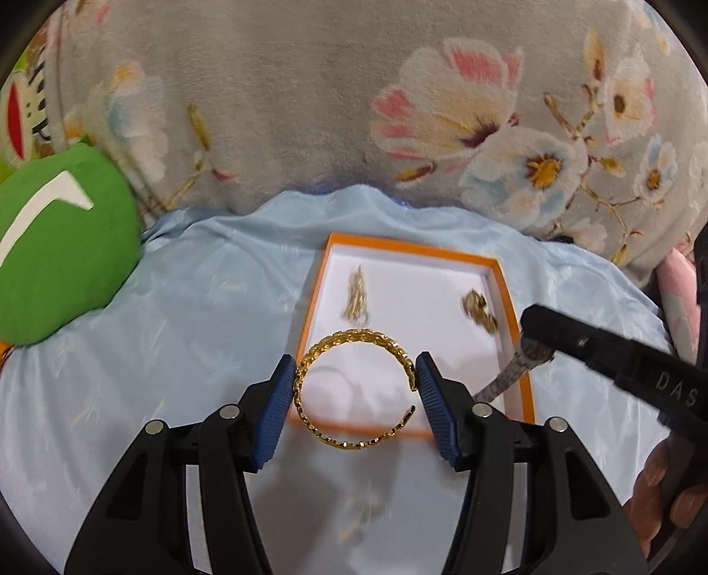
(1) Is the point at (581, 284) nearer than 57 centimeters to the camera or not? (Y/N)
Solution: Y
(2) Which would the camera see as farther away: the point at (282, 180) or the point at (328, 376)?
Solution: the point at (282, 180)
(3) Who's farther from the camera here, the point at (331, 100) or the point at (199, 369)?
Solution: the point at (331, 100)
(4) What depth would a depth sensor at the camera report for the point at (238, 123)? A rough figure will do.
Solution: about 27 centimeters
